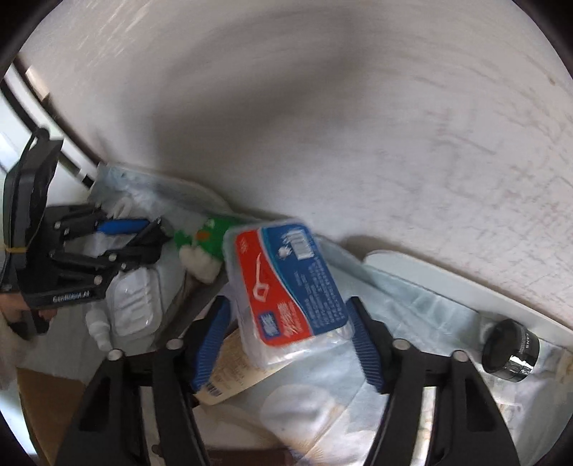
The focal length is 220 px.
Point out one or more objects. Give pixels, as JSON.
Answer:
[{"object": "clear floss-pick box", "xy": [287, 283]}]

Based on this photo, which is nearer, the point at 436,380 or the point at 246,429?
the point at 436,380

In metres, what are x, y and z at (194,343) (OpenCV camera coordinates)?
(-0.035, 0.039, 0.074)

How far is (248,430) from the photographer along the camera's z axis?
8.0 cm

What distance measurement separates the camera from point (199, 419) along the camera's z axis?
0.087 metres

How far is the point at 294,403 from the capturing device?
8.5 cm

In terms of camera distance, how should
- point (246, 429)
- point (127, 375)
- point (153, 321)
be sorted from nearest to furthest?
point (127, 375), point (246, 429), point (153, 321)

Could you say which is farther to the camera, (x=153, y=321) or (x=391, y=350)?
(x=153, y=321)

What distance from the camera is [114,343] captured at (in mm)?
118

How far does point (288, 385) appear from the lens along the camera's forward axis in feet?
0.298

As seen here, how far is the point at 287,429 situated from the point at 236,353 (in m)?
0.048

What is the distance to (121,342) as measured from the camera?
0.385 feet

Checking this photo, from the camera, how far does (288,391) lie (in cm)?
8.9

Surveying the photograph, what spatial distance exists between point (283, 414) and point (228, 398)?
0.102 feet

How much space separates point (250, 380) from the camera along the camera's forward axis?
9.3 centimetres

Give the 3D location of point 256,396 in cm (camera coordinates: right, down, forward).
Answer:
(-1.5, 7.9, 9.1)

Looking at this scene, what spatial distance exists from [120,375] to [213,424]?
6.8 cm
